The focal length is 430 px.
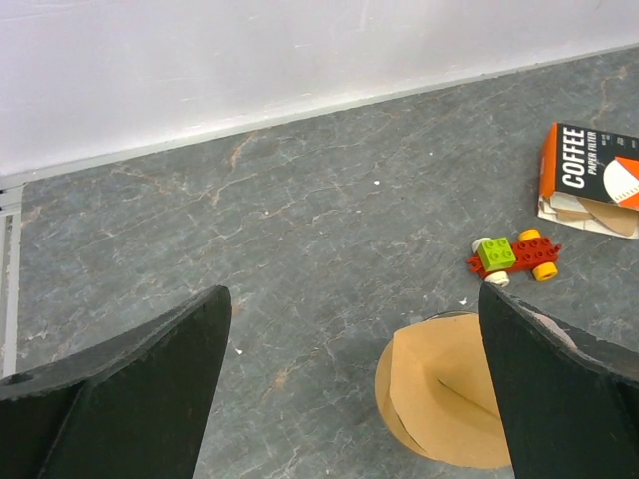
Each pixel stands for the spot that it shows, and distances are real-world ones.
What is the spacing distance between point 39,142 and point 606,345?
703 millimetres

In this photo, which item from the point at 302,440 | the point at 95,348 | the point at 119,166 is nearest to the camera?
the point at 95,348

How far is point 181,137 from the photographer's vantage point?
2.146 feet

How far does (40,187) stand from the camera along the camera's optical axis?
619 mm

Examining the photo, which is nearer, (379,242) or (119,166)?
(379,242)

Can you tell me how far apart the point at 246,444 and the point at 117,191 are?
1.238ft

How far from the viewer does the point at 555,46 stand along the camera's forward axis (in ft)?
2.342

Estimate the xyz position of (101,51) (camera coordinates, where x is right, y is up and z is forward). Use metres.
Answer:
(-0.258, 0.224, 0.537)

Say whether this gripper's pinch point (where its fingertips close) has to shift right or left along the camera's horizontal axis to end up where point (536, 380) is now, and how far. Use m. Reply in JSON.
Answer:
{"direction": "right", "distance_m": 0.039}

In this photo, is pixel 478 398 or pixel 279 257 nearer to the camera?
pixel 478 398

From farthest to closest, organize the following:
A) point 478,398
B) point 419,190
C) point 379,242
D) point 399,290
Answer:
point 419,190 → point 379,242 → point 399,290 → point 478,398

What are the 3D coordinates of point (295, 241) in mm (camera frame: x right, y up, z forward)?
(-30, -3, 557)

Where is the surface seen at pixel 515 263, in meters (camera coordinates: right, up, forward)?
(0.234, -0.029, 0.495)

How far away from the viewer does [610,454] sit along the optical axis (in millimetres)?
67

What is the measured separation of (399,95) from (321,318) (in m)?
0.394

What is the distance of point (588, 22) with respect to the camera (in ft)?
2.266

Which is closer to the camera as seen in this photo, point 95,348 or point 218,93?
point 95,348

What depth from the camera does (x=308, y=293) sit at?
52.0 centimetres

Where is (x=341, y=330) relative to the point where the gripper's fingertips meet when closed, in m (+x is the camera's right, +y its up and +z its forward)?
(0.015, -0.086, 0.346)

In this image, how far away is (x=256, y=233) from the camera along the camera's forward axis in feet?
1.859

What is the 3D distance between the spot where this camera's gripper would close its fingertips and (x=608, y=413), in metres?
0.090

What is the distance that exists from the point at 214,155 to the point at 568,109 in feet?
1.834

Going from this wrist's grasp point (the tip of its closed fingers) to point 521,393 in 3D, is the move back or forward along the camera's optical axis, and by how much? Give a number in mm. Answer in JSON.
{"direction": "back", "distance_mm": 44}

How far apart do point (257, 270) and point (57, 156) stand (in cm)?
34.4

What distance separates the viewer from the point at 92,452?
75 millimetres

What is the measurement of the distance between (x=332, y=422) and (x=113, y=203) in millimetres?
404

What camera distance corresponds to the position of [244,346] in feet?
1.613
